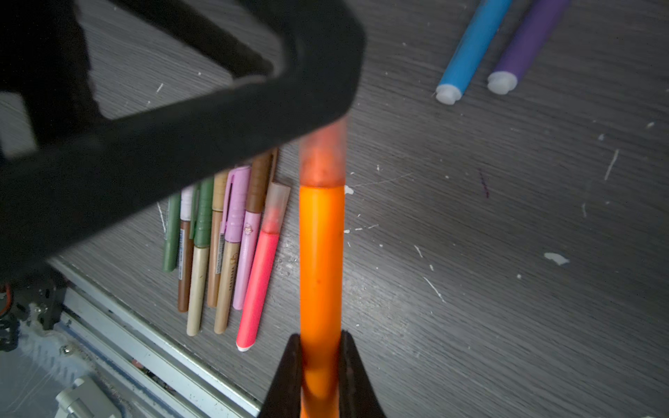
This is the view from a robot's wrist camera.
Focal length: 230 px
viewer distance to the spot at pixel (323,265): 7.4 centimetres.
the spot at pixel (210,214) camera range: 19.3 centimetres.
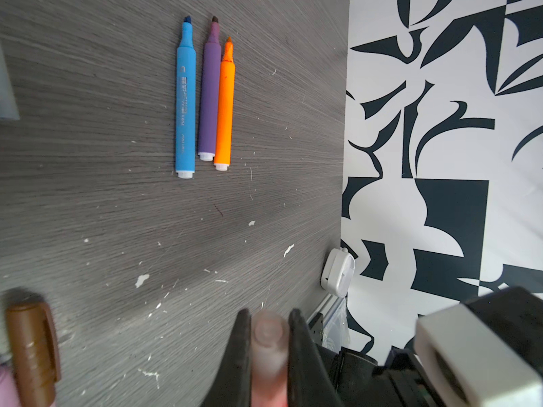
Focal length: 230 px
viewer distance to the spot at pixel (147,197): 17.4 centimetres.
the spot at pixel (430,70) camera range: 52.2 centimetres.
